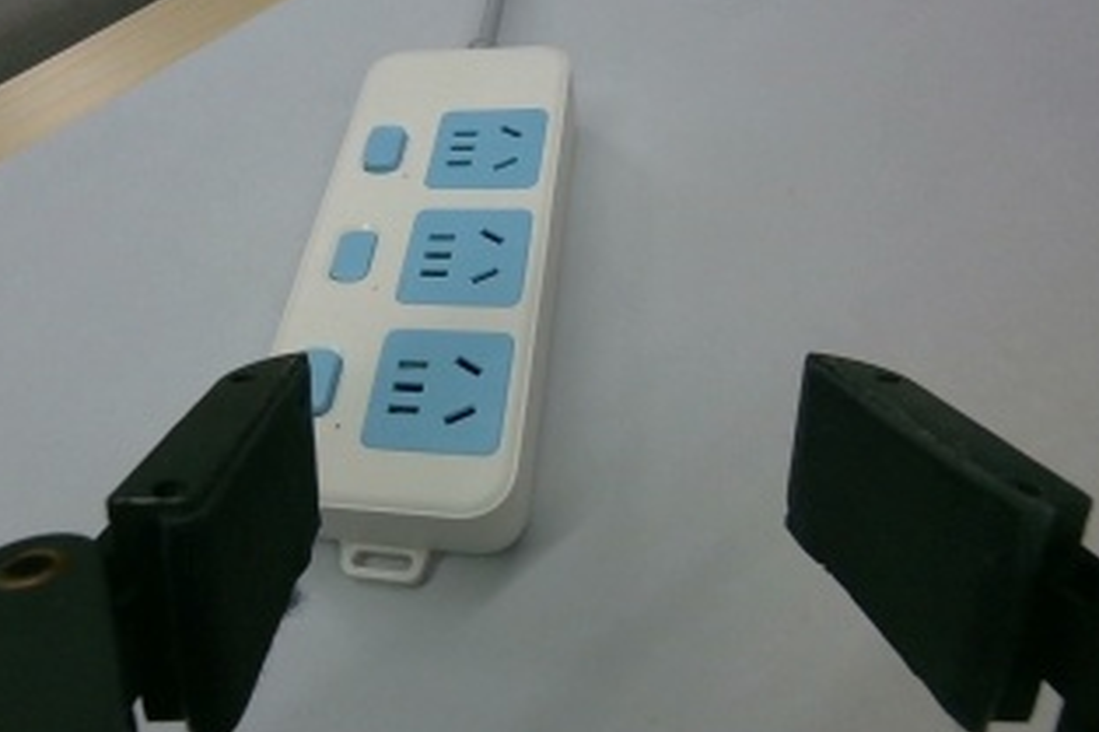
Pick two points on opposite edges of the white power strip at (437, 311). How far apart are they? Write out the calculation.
True size ≈ 7.1 cm
Edge pixels: (293, 294), (546, 325)
Apparent size = √((546 − 293)² + (325 − 294)²) = 255 px
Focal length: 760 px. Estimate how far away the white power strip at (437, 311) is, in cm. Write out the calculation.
Depth = focal length × true size ÷ apparent size = 760 × 7.1 ÷ 255 = 21.2 cm
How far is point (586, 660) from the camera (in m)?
0.179
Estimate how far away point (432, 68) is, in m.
0.258
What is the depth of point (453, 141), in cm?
23.6
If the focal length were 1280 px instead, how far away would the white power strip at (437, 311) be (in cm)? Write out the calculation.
Depth = focal length × true size ÷ apparent size = 1280 × 7.1 ÷ 255 = 35.6 cm
